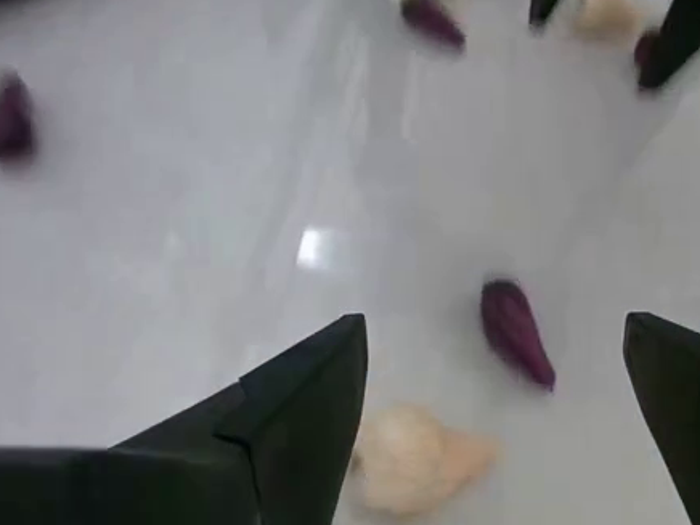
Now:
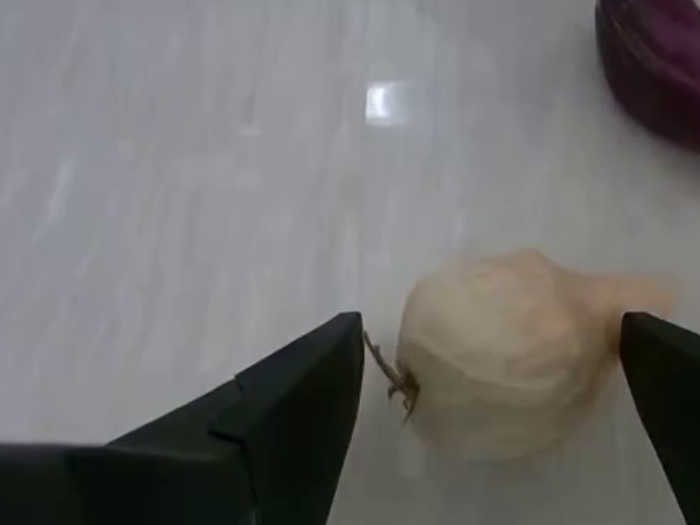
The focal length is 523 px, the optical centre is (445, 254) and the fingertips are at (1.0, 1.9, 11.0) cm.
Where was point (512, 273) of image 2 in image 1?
[415, 415]
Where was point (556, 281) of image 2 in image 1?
[435, 429]
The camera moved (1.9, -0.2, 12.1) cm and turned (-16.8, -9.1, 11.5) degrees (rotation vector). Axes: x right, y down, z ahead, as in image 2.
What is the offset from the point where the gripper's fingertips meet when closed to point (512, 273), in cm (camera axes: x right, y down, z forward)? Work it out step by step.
Same point in image 1: (415, 415)
Lens distortion: small, but the parallax is too slight for a reliable depth
Depth by eye ≈ 10.4 cm
Right of the camera = (x - centre x) * depth / focal length = (512 - 445) * 10.4 / 523 = 1.3 cm
Down from the camera = (y - centre y) * depth / focal length = (273 - 254) * 10.4 / 523 = 0.4 cm
From the fingertips = (right, down, depth) - fingertips = (1.3, 0.4, 10.4) - (1.0, 1.9, 11.0) = (0.3, -1.5, -0.6) cm
Between the fingers? maybe
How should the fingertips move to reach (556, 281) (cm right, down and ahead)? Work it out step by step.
Same point in image 1: (435, 429)
Lens distortion: small, but the parallax is too slight for a reliable depth
Depth by eye ≈ 10.7 cm
Right of the camera = (x - centre x) * depth / focal length = (556 - 445) * 10.7 / 523 = 2.3 cm
Down from the camera = (y - centre y) * depth / focal length = (281 - 254) * 10.7 / 523 = 0.6 cm
From the fingertips = (right, down, depth) - fingertips = (2.3, 0.6, 10.7) - (1.0, 1.9, 11.0) = (1.3, -1.3, -0.3) cm
Between the fingers? maybe
